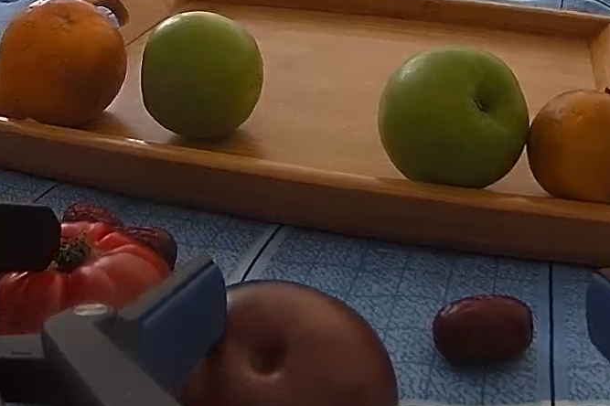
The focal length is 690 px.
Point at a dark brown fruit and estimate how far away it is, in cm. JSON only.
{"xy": [479, 331], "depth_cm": 19.4}
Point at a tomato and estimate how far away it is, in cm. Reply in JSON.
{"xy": [103, 265], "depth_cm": 18.0}
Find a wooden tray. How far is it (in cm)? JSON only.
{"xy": [322, 121], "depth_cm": 33.7}
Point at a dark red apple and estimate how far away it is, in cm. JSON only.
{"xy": [296, 377], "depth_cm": 14.7}
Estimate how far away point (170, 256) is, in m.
0.222
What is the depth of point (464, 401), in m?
0.186
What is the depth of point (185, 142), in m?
0.309
